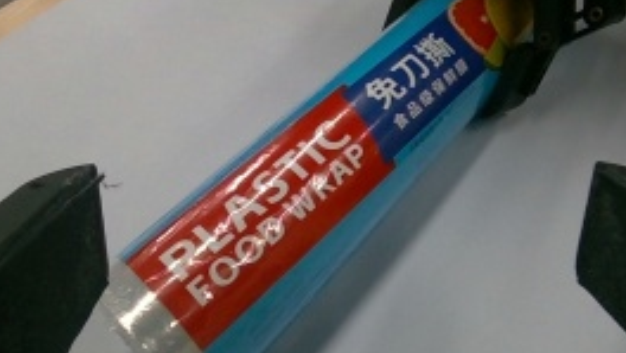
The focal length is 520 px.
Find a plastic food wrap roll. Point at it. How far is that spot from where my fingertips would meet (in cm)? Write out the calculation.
Where the fingertips would meet: at (328, 188), depth ≈ 11.4 cm
Plastic food wrap roll: at (224, 271), depth ≈ 15.9 cm
Ahead = object depth - fingertip depth = 15.9 - 11.4 = 4.5 cm
Right of the fingertips ≈ -2.8 cm
Down from the fingertips ≈ 2.9 cm
Total distance = sqrt(ahead^2 + right^2 + down^2) = sqrt(4.5^2 + (-2.8)^2 + 2.9^2) = 6.0 cm
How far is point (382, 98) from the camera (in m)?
0.20
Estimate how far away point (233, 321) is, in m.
0.16
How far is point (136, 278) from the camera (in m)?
0.15
